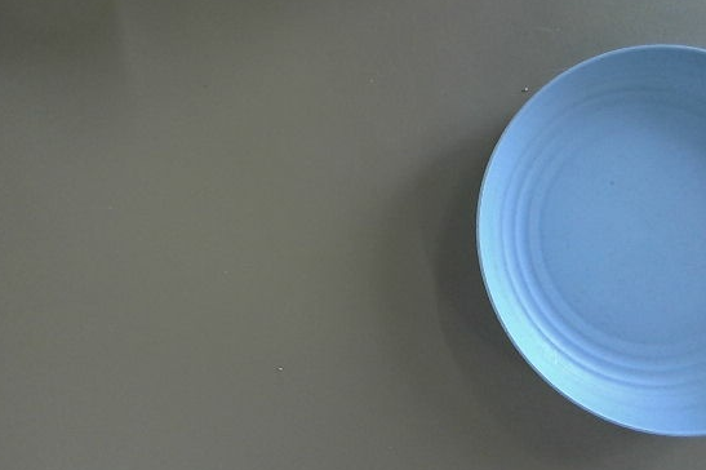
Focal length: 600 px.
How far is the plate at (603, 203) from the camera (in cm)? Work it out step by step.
True span ≈ 20.9 cm
Edges: (602, 56), (602, 416)
Span in pixels = 416 − 56 = 360 px
Distance from the camera = focal length × true span ÷ span in pixels = 600 × 20.9 ÷ 360 = 34.8 cm
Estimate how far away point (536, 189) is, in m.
0.374
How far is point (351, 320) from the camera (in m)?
0.375
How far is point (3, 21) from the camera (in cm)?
40.7
